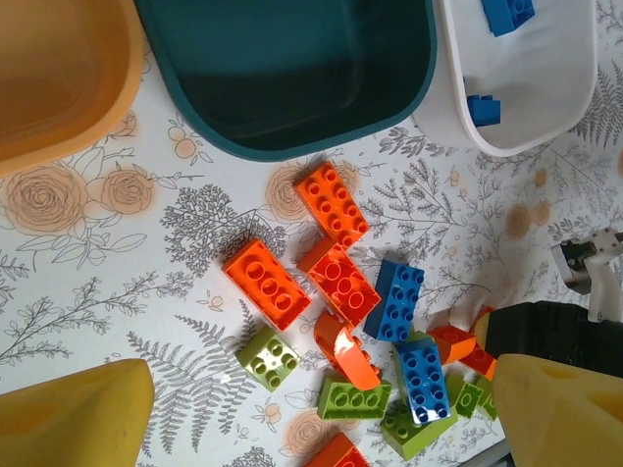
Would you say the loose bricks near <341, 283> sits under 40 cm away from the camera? Yes
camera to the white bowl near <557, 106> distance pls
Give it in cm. 32.2
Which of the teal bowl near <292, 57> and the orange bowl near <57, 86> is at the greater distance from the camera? teal bowl
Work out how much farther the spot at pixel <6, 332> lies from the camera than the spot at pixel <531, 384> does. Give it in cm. 13.0
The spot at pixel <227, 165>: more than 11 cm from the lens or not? Yes
